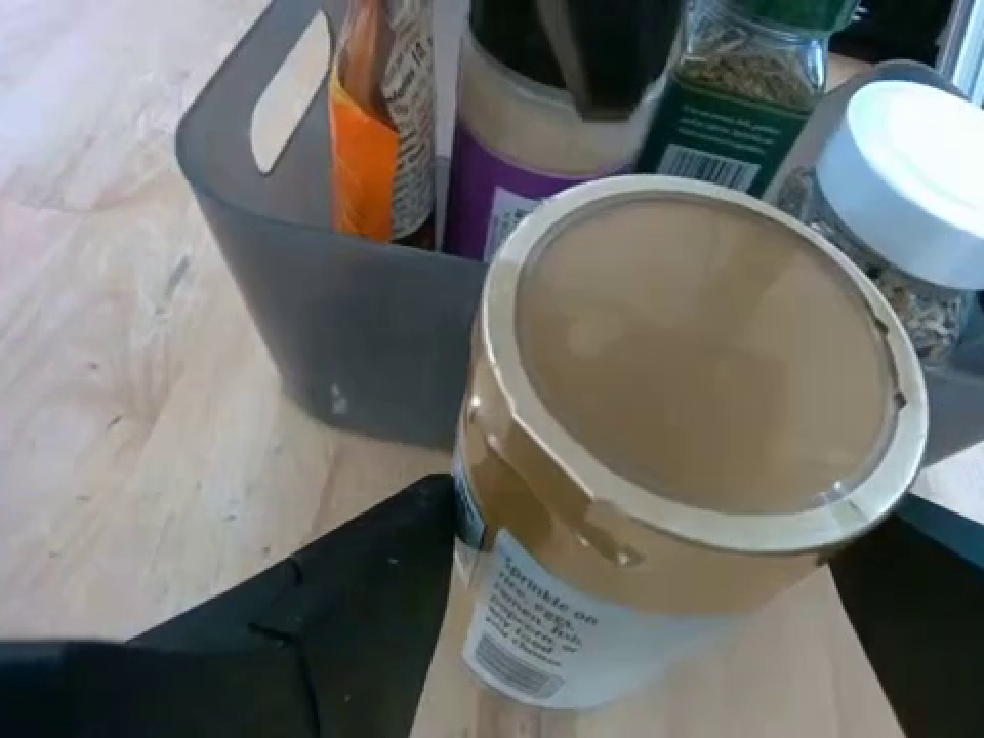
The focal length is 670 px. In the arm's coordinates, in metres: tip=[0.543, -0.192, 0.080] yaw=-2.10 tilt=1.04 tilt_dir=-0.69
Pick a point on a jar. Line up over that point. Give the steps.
Jar: pixel (695, 411)
Spot straight below the gripper: (632, 492)
Error right in the picture ≈ -0.003 m
Error up in the picture ≈ -0.005 m, after correcting for the viewing angle (in raw pixels, the point is above the landing spot)
Picture right, in the arm's axes = (cos(yaw), sin(yaw)) = (cos(-2.10), sin(-2.10)) = (-0.505, -0.863)
Picture up, in the arm's axes = (-sin(yaw), cos(yaw)) = (0.863, -0.505)
Move = error right × picture right + error up × picture up = -0.003 × (-0.505, -0.863) + (-0.005) × (0.863, -0.505) = (-0.003, 0.005) m
Goal = tip + move = (0.543, -0.192) + (-0.003, 0.005) = (0.540, -0.187) m
Distance to move = √((-0.003)² + 0.005²) = 0.006 m
Lined up before moving (within 0.02 m)? 0.006 < 0.02, so yes
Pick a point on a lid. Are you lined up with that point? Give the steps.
Lid: pixel (937, 185)
Spot straight below the gripper: (632, 492)
Error right in the picture ≈ 0.046 m
Error up in the picture ≈ 0.046 m
Picture right, in the arm's axes = (cos(yaw), sin(yaw)) = (cos(-2.10), sin(-2.10)) = (-0.505, -0.863)
Picture up, in the arm's axes = (-sin(yaw), cos(yaw)) = (0.863, -0.505)
Move = error right × picture right + error up × picture up = 0.046 × (-0.505, -0.863) + 0.046 × (0.863, -0.505) = (0.016, -0.063) m
Goal = tip + move = (0.543, -0.192) + (0.016, -0.063) = (0.559, -0.255) m
Distance to move = √(0.016² + (-0.063)²) = 0.065 m
Lined up (within 0.02 m)? 0.065 ≥ 0.02, so no
